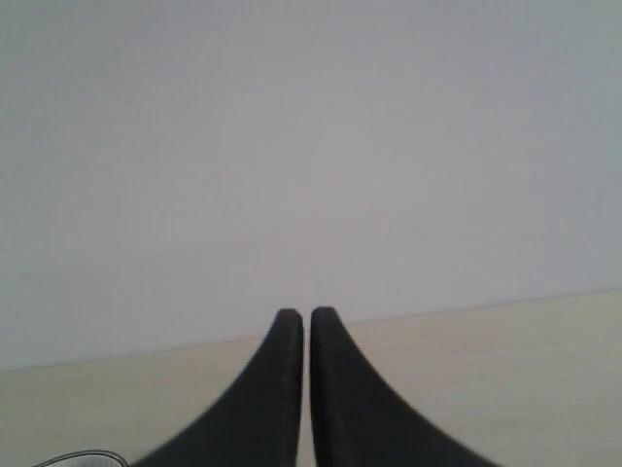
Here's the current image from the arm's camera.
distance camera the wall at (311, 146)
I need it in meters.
Approx. 0.672 m.

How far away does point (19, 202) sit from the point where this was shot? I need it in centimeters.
Approx. 73.6 cm.

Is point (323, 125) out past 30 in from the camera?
No.

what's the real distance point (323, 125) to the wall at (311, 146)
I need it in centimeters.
Approx. 3.4 cm.

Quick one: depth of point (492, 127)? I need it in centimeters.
Approx. 64.3 cm.

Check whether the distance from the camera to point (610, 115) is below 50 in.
Yes.

